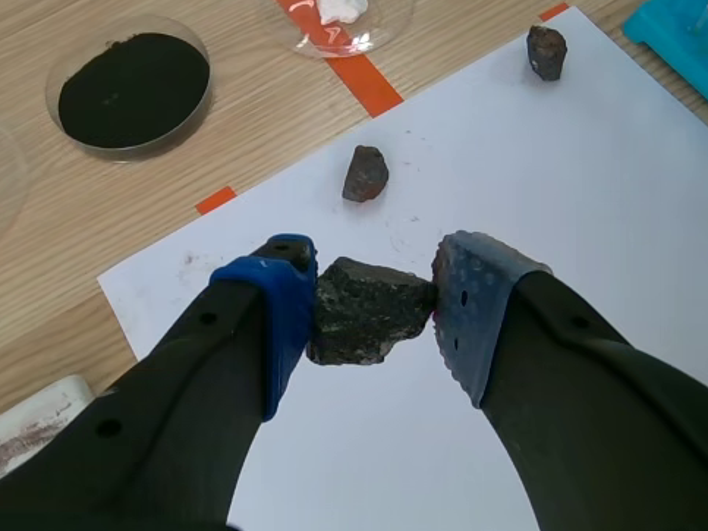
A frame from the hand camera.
- Is the dark mineral chunk @ column 370, row 305's width bigger than 1 centimeter? Write 1 for yes and 0 for no.
- 1
- How far away does the white paper sheet @ column 380, row 493 sit from the point where this was shot?
- 22.9 centimeters
- Can you estimate how far the dark mineral chunk @ column 370, row 305 is from the white paper sheet @ column 380, row 493?
- 12.2 centimeters
